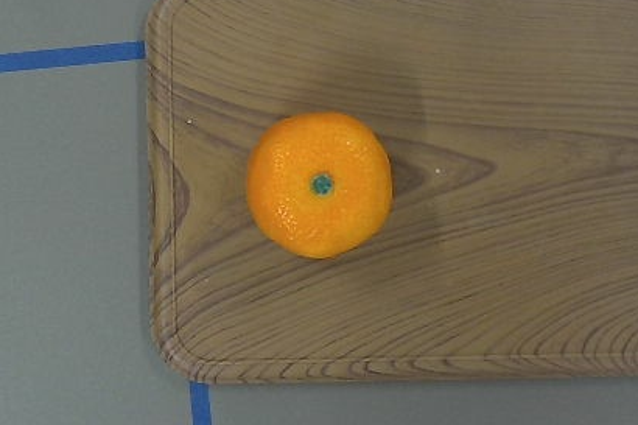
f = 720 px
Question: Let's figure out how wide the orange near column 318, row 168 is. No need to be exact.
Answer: around 7 cm

